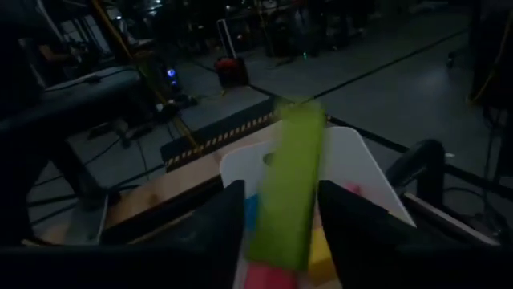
hand lateral shift for the white bin at column 365, row 172 ... 7.9 centimeters to the right
remaining stroke from the jaw tips to the white bin at column 365, row 172 ... 10.2 centimeters
